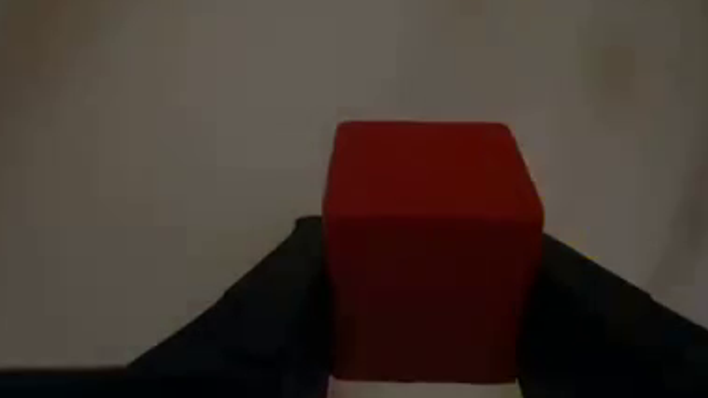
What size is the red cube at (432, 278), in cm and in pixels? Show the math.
Physical size ≈ 4.3 cm
Edge pixels: (432, 122), (432, 382)
Size in pixels = 382 - 122 = 260 px
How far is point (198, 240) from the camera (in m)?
0.20
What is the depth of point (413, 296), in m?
0.09
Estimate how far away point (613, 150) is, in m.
0.25
